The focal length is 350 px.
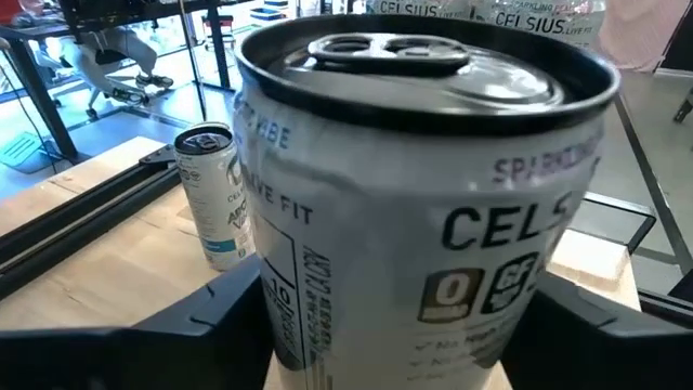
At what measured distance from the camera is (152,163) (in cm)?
54.5

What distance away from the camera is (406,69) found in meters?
0.064

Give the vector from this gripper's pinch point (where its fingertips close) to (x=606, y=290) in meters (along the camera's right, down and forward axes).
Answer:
(0.148, 0.041, 0.108)

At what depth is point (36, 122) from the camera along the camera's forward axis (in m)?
2.258

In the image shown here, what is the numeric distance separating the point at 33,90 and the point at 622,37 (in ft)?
16.651

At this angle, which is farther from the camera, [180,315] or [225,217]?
[225,217]

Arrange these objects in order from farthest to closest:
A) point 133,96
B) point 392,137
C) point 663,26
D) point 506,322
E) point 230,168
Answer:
point 663,26 → point 133,96 → point 230,168 → point 506,322 → point 392,137

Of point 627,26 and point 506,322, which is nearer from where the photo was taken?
point 506,322

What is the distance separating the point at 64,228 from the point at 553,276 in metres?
0.547

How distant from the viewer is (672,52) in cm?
366.5

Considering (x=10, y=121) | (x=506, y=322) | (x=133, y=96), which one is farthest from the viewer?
(x=133, y=96)

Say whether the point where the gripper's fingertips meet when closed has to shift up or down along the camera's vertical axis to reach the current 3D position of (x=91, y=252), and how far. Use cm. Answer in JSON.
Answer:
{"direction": "down", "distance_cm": 5.1}

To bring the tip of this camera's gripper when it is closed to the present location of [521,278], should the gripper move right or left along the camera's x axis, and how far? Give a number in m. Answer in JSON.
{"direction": "right", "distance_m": 0.017}

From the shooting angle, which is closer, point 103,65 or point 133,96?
point 103,65

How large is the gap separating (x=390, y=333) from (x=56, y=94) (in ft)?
11.355

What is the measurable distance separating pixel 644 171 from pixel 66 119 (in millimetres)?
3921

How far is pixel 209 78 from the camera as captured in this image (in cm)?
325.5

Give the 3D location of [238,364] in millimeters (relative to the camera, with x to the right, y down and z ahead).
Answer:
(-22, 33, 68)

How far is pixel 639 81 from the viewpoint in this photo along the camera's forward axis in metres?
3.727

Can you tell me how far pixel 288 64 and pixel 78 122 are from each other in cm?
309.6

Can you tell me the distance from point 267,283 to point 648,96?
4.487 m

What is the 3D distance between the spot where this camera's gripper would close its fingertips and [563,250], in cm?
19.2

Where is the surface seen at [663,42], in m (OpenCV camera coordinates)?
(3.234, -1.586, 3.635)

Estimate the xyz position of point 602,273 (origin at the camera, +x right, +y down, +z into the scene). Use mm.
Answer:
(164, 52, 228)

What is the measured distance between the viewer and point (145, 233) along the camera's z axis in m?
0.448

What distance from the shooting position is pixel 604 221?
25.4 centimetres

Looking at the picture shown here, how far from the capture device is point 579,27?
5.91 inches
